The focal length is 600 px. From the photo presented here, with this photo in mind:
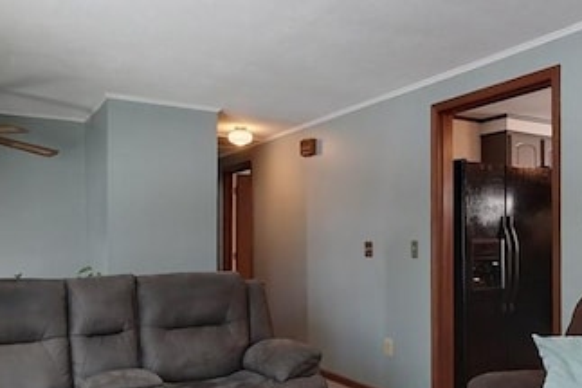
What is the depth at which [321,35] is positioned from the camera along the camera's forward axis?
133 inches

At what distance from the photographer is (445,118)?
13.5ft

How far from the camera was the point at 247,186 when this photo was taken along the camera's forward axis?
24.9 feet

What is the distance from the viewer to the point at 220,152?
730cm

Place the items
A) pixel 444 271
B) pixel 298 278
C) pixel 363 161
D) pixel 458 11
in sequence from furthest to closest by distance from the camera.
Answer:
pixel 298 278 → pixel 363 161 → pixel 444 271 → pixel 458 11

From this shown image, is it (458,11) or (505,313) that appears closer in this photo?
(458,11)

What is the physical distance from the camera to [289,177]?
5.98 m

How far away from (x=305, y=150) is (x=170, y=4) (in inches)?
103

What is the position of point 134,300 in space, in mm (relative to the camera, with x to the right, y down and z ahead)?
(-861, 602, 3445)

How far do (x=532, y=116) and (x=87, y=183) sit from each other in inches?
156

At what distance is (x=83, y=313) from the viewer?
329cm

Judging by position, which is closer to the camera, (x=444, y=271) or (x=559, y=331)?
(x=559, y=331)

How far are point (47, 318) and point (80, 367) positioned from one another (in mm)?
302

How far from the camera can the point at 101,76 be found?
14.4 ft

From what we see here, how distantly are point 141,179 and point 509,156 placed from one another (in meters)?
2.91

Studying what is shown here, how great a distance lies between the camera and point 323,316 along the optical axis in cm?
537

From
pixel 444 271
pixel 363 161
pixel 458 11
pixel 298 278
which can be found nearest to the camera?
pixel 458 11

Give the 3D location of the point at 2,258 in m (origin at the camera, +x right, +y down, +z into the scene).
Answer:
(-2.48, 0.59, 5.55)

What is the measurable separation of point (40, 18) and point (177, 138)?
1841 millimetres

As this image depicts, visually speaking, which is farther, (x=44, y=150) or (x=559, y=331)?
(x=44, y=150)

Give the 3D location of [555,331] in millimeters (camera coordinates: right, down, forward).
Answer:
(1443, 744, 3080)

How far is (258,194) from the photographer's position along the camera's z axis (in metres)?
6.59

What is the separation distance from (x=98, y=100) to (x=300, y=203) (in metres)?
1.94
